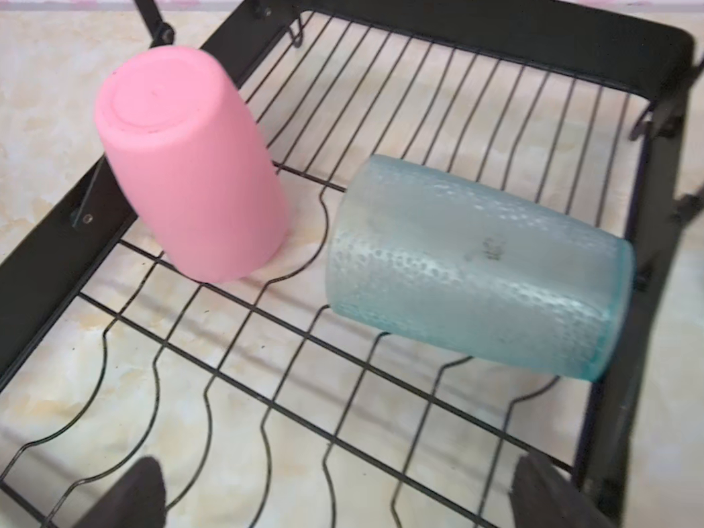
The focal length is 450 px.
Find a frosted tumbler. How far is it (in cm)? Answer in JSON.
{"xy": [465, 268], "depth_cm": 17.7}
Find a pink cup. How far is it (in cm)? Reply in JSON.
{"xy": [187, 157], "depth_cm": 19.0}
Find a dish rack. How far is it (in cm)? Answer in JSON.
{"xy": [335, 442], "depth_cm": 23.0}
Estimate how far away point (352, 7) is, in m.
0.37
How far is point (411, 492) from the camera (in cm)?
22.0
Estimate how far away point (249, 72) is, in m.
0.34
